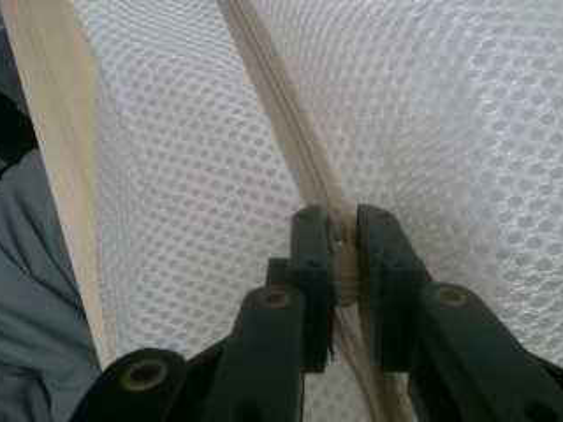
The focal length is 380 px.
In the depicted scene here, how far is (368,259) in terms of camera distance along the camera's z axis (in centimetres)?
8.1

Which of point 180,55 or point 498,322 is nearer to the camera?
point 498,322

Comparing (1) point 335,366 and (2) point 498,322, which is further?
(1) point 335,366

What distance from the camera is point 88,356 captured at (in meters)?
0.207

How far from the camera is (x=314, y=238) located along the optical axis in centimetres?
8.4

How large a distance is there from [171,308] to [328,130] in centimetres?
6.8

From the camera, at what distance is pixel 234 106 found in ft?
0.415

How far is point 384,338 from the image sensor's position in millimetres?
74

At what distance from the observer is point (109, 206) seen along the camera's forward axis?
0.135 metres

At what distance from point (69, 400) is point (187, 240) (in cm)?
15.4

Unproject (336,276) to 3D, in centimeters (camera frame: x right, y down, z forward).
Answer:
(1.3, 1.6, 9.1)

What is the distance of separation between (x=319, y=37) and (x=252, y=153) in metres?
0.047

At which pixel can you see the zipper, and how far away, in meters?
(285, 113), 0.124 meters

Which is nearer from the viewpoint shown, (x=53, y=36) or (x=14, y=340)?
(x=53, y=36)

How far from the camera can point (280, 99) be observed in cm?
12.8

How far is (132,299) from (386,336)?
72 mm

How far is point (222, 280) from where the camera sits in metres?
0.104

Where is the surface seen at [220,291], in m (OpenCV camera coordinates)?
(-0.016, 0.021, 0.102)
